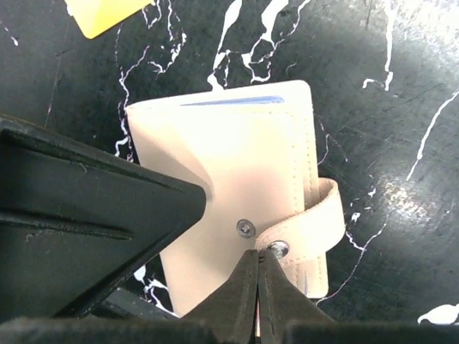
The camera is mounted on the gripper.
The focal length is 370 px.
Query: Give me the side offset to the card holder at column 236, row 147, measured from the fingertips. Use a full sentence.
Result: The left/right displacement of the card holder at column 236, row 147 relative to the tool tip is 8 millimeters left.
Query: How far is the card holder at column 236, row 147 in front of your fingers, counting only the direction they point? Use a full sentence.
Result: Along the gripper's pointing direction, the card holder at column 236, row 147 lies ahead of the fingertips by 32 millimeters.
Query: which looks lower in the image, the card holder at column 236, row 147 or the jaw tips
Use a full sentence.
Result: The jaw tips are lower in the image.
